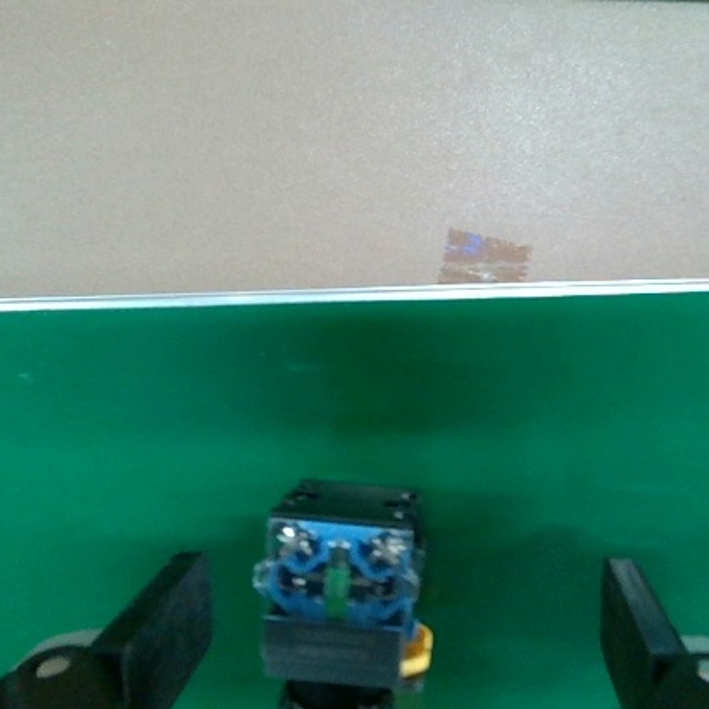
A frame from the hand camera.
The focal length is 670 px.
Is it a move to the right to line the TCP up with the yellow-capped button @ <340, 592>? Write 1 for yes and 0 for no.
0
